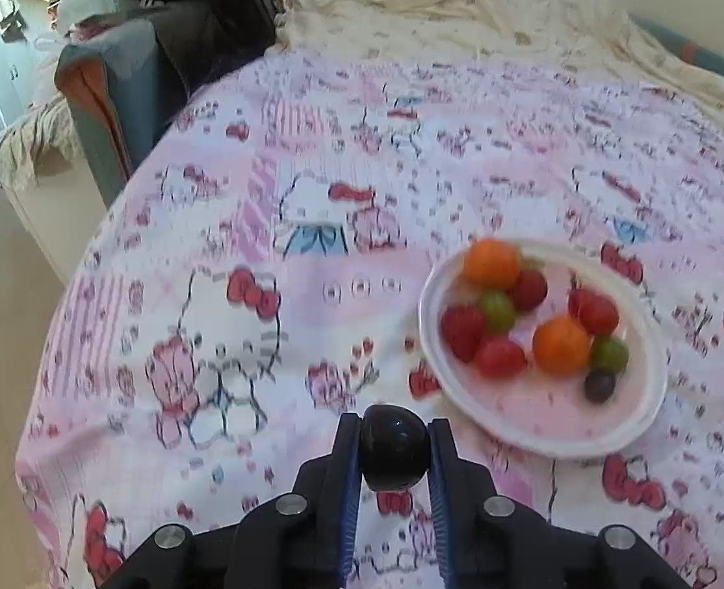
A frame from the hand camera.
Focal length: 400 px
Between pixel [633, 239] and pixel [156, 420], the more distant from the lens is pixel [633, 239].
Pixel [207, 400] and pixel [156, 420] are 3.8 cm apart.
From the camera's viewpoint, the farther of pixel [207, 400] and pixel [117, 278] is pixel [117, 278].
The photo places pixel [79, 306] at a depth of 26.0 cm.
In this image, the depth of pixel [471, 366] is roughly 26.4 cm.
The range from the camera to pixel [82, 238] is 69.0 cm.
